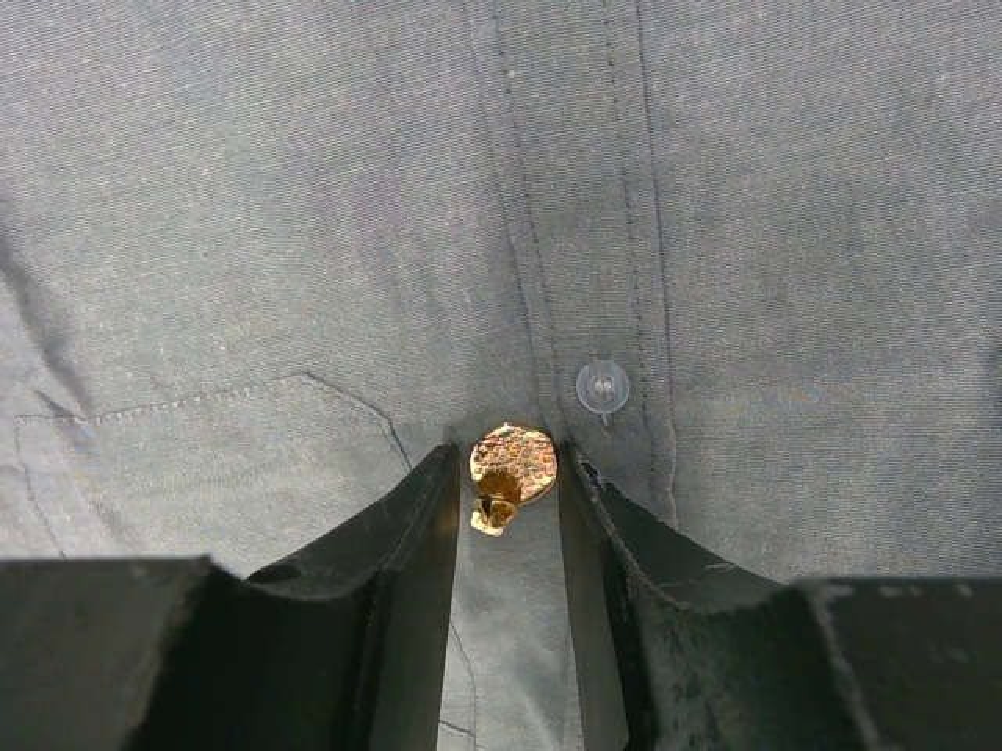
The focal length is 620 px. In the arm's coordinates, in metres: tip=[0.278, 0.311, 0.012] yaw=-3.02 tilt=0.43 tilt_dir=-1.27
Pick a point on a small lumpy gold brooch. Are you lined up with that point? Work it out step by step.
Small lumpy gold brooch: at (512, 462)
Where the gripper would land: (507, 459)
Error right in the picture ≈ 0.002 m
Error up in the picture ≈ 0.005 m
Picture right, in the arm's axes = (cos(yaw), sin(yaw)) = (cos(-3.02), sin(-3.02)) = (-0.993, -0.121)
Picture up, in the arm's axes = (-sin(yaw), cos(yaw)) = (0.121, -0.993)
Move = error right × picture right + error up × picture up = 0.002 × (-0.993, -0.121) + 0.005 × (0.121, -0.993) = (-0.001, -0.005) m
Target = tip + move = (0.278, 0.311) + (-0.001, -0.005) = (0.277, 0.306) m
Length of the move = √((-0.001)² + (-0.005)²) = 0.005 m
Lined up (within 0.02 m)? 0.005 < 0.02, so yes
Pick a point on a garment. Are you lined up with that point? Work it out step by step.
Garment: at (321, 241)
Where the gripper would land: (507, 459)
Error right in the picture ≈ -0.038 m
Error up in the picture ≈ 0.053 m
Picture right, in the arm's axes = (cos(yaw), sin(yaw)) = (cos(-3.02), sin(-3.02)) = (-0.993, -0.121)
Picture up, in the arm's axes = (-sin(yaw), cos(yaw)) = (0.121, -0.993)
Move = error right × picture right + error up × picture up = -0.038 × (-0.993, -0.121) + 0.053 × (0.121, -0.993) = (0.044, -0.048) m
Target = tip + move = (0.278, 0.311) + (0.044, -0.048) = (0.322, 0.263) m
Length of the move = √(0.044² + (-0.048)²) = 0.065 m
Lined up (within 0.02 m)? 0.065 ≥ 0.02, so no
